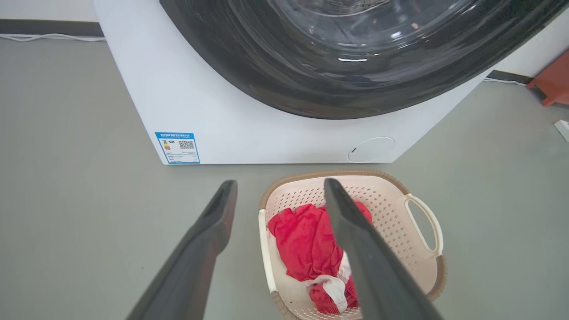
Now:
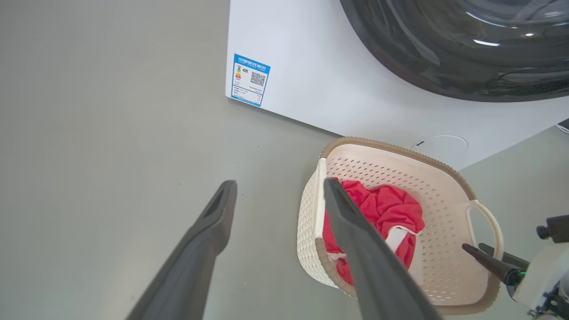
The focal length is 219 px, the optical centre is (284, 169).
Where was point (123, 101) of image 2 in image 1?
[59, 201]
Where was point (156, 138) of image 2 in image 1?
[103, 229]
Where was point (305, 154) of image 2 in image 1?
[255, 193]
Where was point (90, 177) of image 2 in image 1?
[46, 291]
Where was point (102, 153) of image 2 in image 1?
[52, 262]
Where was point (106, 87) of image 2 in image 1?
[38, 192]
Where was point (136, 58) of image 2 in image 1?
[61, 151]
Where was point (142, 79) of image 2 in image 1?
[73, 171]
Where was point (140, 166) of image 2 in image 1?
[94, 263]
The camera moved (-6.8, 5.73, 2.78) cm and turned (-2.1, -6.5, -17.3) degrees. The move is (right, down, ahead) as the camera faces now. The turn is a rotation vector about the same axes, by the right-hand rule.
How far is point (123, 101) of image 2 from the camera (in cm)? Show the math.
Same point in image 1: (59, 201)
Lens distortion: too large to triangulate
Depth by eye ≈ 43.7 cm
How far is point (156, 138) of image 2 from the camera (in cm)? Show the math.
Same point in image 1: (103, 229)
Lens distortion: small
Corrected for the turn = (103, 229) rotated by (2.1, 6.5, 17.3) degrees = (134, 168)
Disparity in y = 168 − 138 = 30 px
Pixels from centre = 168 − 169 = -1 px
Depth = (focal length × move down − pixels from centre × move ahead) / disparity = (219 × 5.73 − (-1) × 2.78) / 30 = (1254.87 − (-2.78)) / 30 = 1257.65 / 30 = 41.9 cm
